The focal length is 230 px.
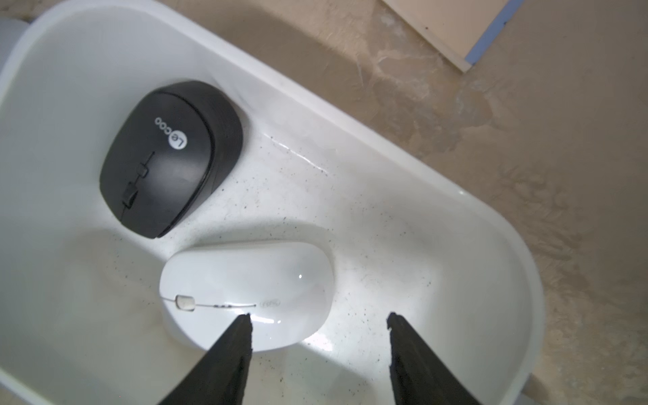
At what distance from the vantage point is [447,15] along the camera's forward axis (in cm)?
15.1

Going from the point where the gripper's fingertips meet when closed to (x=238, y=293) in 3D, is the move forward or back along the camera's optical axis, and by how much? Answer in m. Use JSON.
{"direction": "forward", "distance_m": 0.035}

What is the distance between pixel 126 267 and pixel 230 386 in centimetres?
14.3

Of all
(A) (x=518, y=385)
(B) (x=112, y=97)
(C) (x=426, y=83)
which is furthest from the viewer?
(C) (x=426, y=83)

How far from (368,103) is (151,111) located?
0.439ft

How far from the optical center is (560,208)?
160mm

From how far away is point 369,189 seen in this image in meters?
0.158

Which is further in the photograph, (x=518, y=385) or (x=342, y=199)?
(x=342, y=199)

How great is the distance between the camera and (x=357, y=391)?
164 mm

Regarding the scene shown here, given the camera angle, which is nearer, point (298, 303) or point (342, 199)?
point (298, 303)

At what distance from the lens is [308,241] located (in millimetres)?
162

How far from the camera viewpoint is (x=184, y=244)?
16.3cm

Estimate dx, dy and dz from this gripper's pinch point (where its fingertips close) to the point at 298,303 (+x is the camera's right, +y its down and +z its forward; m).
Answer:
(-0.013, 0.006, 0.040)

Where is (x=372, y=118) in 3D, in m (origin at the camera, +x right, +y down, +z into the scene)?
(0.037, -0.054, 0.160)

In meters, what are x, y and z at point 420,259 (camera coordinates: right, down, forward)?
(0.070, 0.039, 0.160)

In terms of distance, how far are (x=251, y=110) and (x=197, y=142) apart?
1.54 inches

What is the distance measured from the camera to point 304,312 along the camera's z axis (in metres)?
0.137

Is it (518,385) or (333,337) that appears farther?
(333,337)

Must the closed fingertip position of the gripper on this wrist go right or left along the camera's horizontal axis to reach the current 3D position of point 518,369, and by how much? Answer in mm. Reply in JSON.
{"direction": "right", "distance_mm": 82}

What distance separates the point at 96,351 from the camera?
0.407ft

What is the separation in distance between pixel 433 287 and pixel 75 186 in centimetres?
23.7

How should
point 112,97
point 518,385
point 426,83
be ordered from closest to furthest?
point 518,385, point 112,97, point 426,83

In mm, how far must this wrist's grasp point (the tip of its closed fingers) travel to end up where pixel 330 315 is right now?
73

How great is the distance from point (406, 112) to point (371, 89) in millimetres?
29

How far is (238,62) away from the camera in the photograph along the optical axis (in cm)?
9.2

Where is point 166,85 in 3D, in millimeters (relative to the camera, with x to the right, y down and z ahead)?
(-94, -65, 139)

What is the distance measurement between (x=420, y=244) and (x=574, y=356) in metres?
0.137
